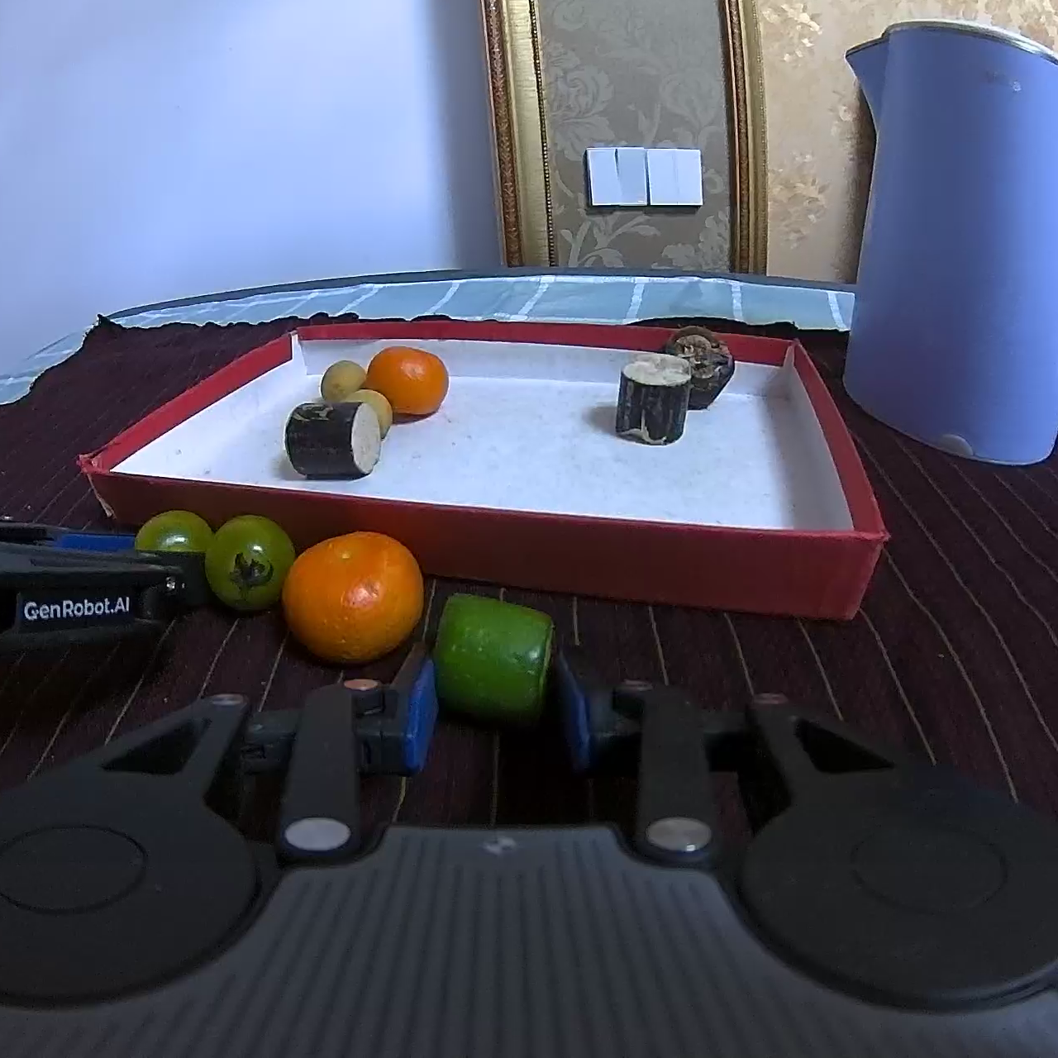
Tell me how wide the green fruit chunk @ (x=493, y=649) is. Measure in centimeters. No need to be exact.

3 centimeters

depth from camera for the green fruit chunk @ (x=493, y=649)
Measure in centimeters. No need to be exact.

13 centimeters

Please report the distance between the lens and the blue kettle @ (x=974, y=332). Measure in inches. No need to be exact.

9 inches

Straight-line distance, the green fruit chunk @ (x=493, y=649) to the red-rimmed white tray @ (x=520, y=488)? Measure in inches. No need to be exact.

5 inches

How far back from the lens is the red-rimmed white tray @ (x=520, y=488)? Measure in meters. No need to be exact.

0.26 meters

